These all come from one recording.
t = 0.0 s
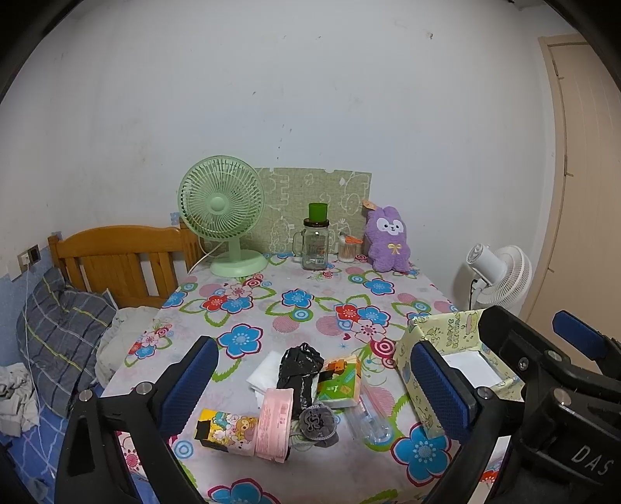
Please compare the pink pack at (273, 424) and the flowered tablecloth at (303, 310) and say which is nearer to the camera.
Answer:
The pink pack
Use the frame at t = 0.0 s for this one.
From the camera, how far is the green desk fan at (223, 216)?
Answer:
52.2 centimetres
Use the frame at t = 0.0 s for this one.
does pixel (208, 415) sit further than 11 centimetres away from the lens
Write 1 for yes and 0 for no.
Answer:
1
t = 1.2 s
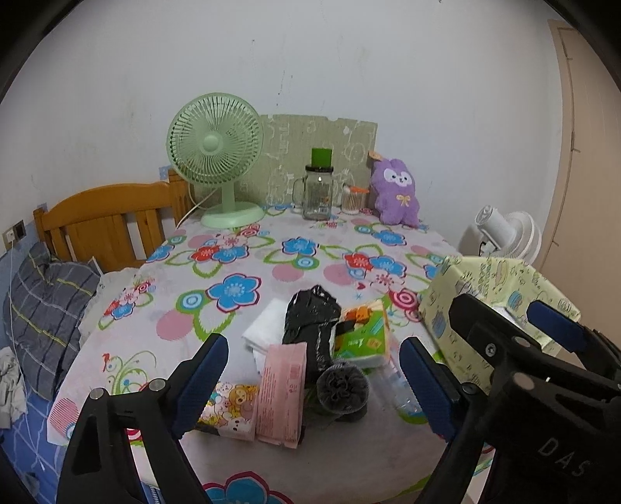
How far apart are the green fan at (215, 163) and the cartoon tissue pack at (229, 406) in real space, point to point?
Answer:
45.0 centimetres
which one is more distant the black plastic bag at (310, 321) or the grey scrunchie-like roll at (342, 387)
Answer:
The black plastic bag
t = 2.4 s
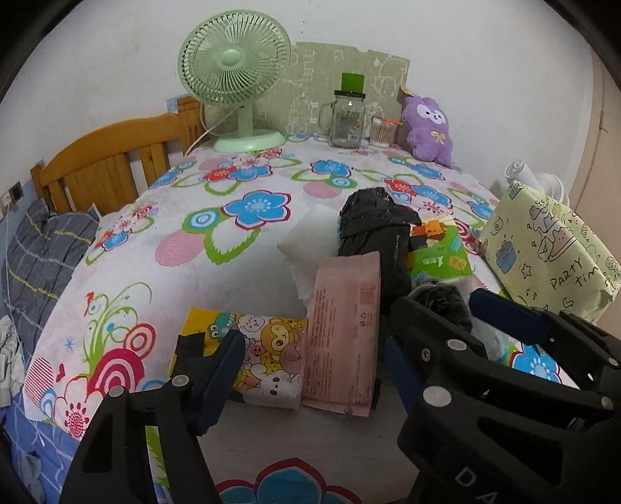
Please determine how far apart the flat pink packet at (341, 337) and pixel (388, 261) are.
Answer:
5.3 centimetres
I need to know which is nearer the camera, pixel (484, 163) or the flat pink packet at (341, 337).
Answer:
The flat pink packet at (341, 337)
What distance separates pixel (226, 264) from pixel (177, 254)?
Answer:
5.7 centimetres
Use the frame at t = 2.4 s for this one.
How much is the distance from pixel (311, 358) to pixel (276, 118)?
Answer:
64.6 centimetres
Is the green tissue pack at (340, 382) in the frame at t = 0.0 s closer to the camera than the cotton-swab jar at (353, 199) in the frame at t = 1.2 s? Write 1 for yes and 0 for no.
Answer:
1
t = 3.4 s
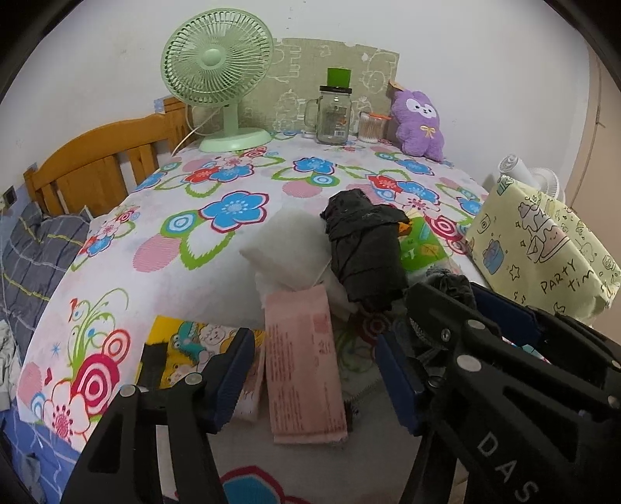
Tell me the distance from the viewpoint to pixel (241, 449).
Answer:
9.9 centimetres
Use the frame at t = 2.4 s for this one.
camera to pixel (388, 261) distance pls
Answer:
13.9 centimetres
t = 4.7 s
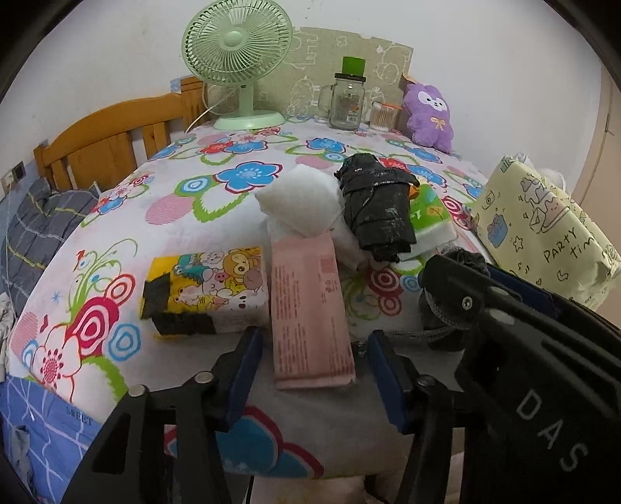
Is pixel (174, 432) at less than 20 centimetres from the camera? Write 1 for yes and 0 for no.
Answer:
1
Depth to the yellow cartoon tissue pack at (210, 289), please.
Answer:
11.7 centimetres
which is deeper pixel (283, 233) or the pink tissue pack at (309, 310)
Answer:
Pixel (283, 233)
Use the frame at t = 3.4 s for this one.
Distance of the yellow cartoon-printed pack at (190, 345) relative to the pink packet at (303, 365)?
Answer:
6.4 centimetres
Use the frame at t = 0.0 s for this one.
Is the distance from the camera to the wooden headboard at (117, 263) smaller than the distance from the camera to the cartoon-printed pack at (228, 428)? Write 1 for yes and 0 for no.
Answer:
0
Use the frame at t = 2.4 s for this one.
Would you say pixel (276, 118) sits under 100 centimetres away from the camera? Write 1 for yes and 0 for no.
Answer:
1
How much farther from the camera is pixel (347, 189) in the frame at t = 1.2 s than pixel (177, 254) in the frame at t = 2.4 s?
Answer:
43.6 centimetres
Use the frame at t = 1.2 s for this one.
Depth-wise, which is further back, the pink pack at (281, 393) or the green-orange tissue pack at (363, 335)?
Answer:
The green-orange tissue pack
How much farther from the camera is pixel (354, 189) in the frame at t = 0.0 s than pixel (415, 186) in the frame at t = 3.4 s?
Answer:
38.8 centimetres
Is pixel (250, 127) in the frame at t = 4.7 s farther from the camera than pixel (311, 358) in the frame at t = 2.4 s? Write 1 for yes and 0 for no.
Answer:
1
